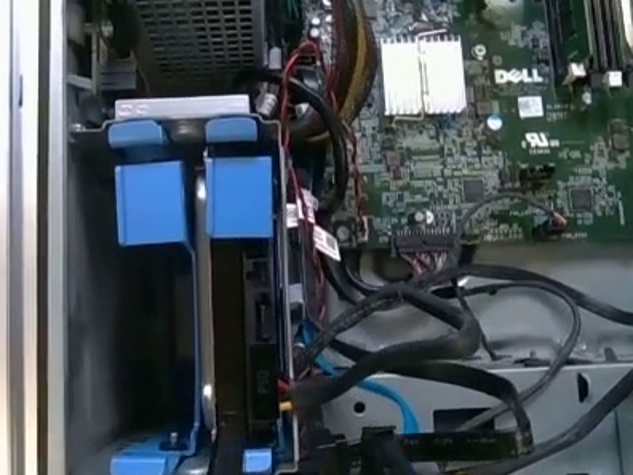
- Estimate the distance from the camera to the spot at pixel (x=306, y=5). (in centimetres) A rough figure will do.
- 35 cm.
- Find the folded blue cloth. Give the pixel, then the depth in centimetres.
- Not in frame.
- Locate the motherboard with one point.
- (x=512, y=80)
- Tell me how far into the scene the spot at pixel (x=418, y=253) sits, measured from the camera. (in centimetres) A rough figure will do.
- 34 cm.
